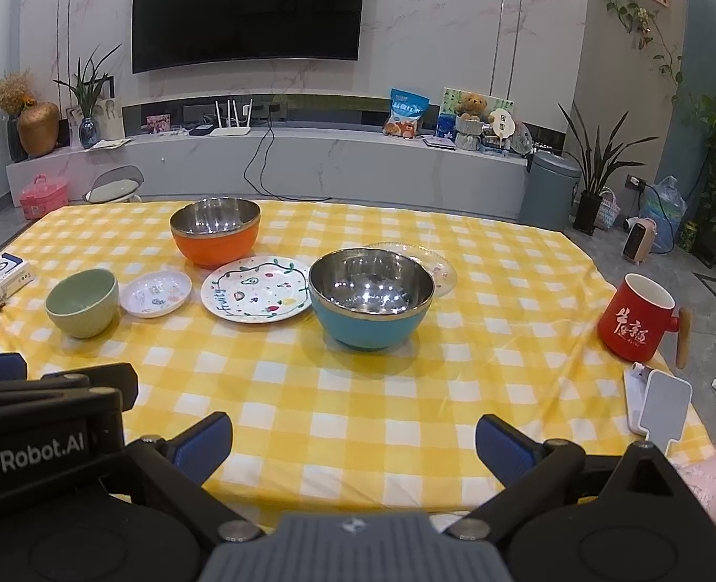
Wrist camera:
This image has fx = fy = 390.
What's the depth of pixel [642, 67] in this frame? 157.8 cm
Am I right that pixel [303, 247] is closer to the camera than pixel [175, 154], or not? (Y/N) Y
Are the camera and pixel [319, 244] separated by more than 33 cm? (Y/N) Y
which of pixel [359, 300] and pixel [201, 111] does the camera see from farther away pixel [201, 111]
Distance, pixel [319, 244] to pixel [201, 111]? 175.6 cm
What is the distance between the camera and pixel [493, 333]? 45.4 cm
